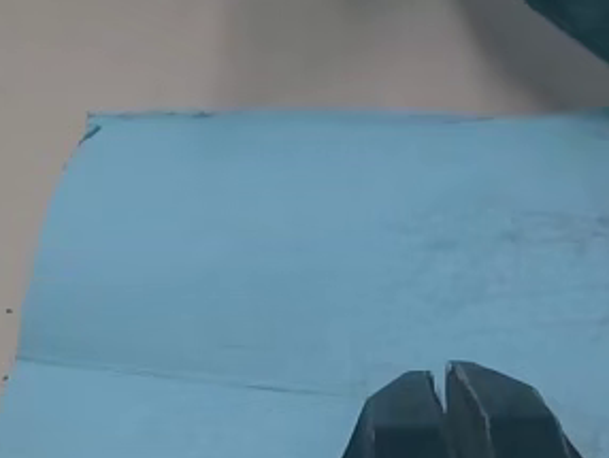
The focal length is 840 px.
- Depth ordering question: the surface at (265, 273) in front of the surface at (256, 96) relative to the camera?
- yes
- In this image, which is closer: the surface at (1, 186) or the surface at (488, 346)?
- The surface at (488, 346), by the look of it.
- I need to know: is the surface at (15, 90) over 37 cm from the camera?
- no
